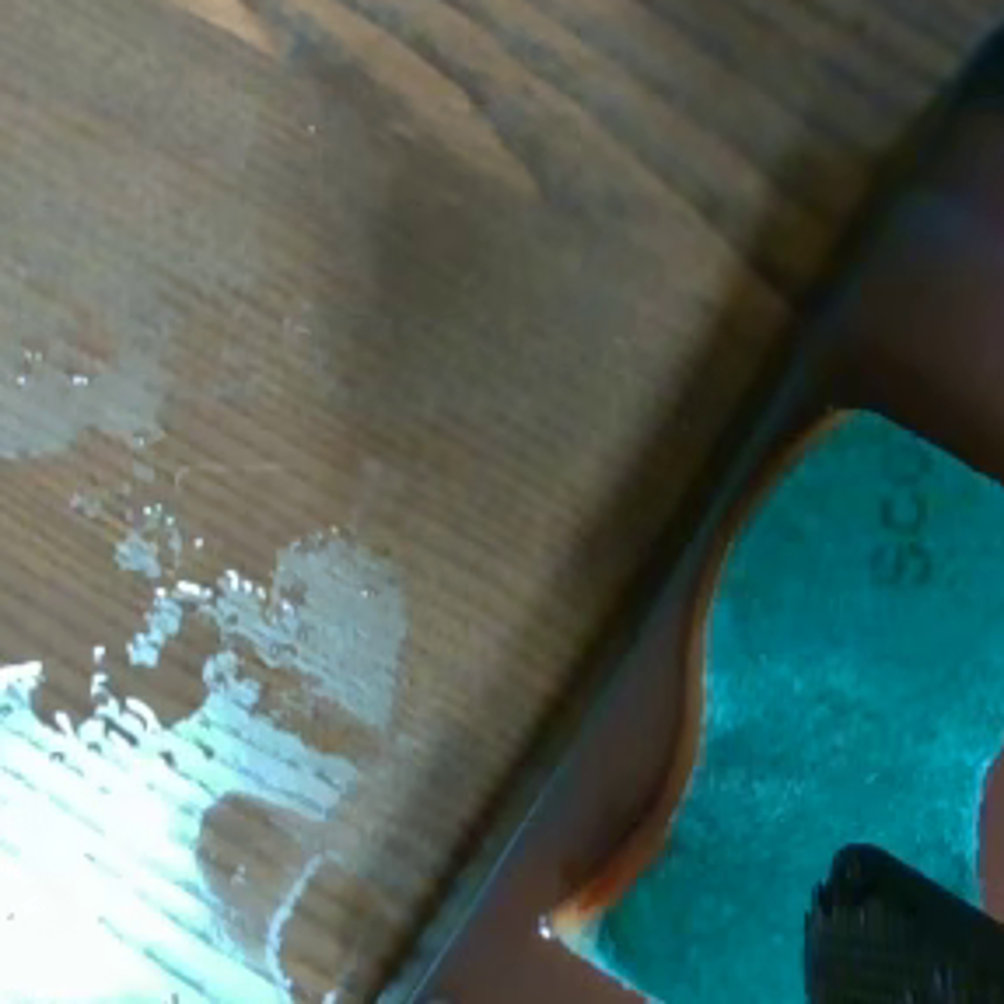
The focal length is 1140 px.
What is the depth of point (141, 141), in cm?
23.4
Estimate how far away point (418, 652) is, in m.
0.238
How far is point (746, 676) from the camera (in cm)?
21.1
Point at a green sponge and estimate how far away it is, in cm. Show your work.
Position in the image: (911, 603)
Opposite edges: (703, 665), (975, 837)
Span in the image = sqrt((975 - 703)**2 + (837 - 665)**2) = 322 px
Physical span ~ 6.1 cm
Depth = focal length * physical span / span in the image = 1140 * 6.1 / 322 = 21.6 cm
